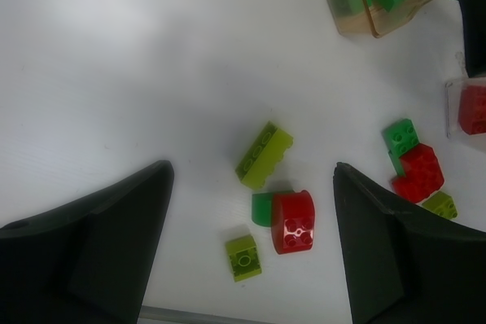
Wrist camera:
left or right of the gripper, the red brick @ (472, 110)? right
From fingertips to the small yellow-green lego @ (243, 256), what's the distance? about 21.8 cm
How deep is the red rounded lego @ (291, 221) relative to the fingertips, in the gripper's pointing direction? about 4.4 cm
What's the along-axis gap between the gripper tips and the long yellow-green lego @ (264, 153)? about 9.4 cm
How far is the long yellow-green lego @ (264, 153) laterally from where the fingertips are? 0.9 cm to the right
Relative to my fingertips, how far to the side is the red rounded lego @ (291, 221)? 3.5 cm to the right
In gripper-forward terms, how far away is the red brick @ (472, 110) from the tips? about 17.6 cm
